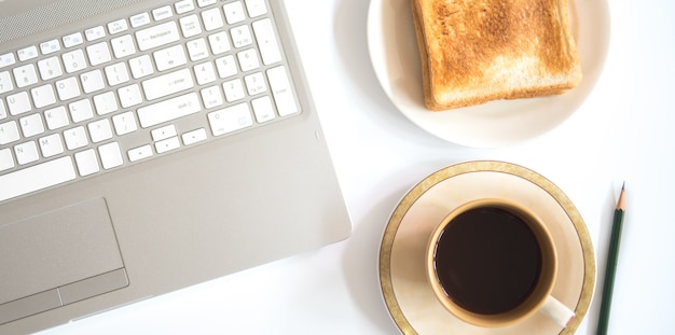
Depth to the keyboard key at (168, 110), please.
64.3 centimeters.
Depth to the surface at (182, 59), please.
64.6 centimeters.
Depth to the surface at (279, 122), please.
64.7 centimeters.
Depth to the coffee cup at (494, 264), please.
67.1 centimeters.
